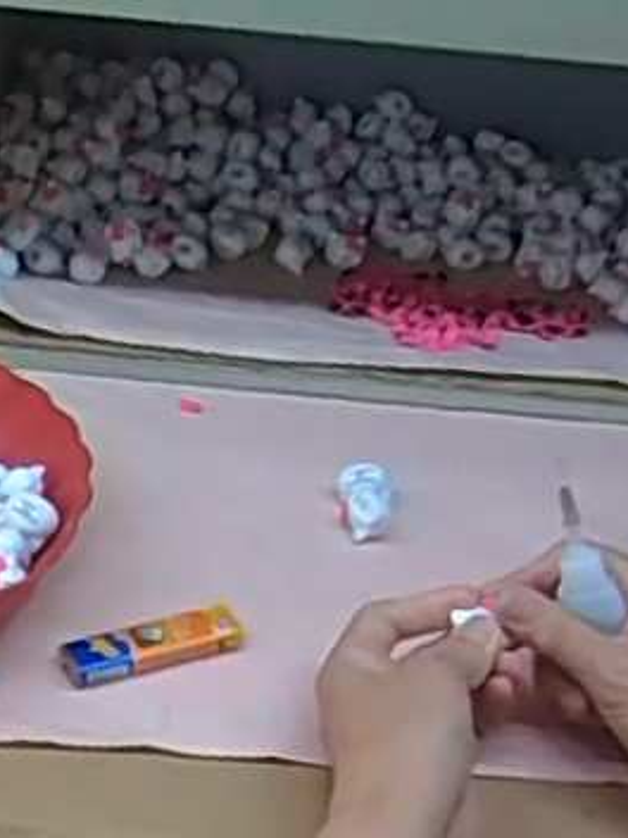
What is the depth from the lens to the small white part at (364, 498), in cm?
70.9
